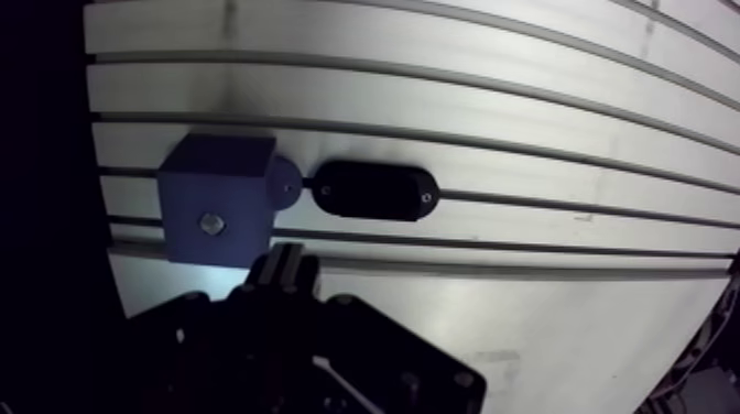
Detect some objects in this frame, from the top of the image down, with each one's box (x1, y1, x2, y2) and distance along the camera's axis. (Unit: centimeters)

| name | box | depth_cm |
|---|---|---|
| blue box | [157, 134, 302, 268] | 26.5 |
| black oval plastic part | [311, 161, 439, 221] | 33.2 |

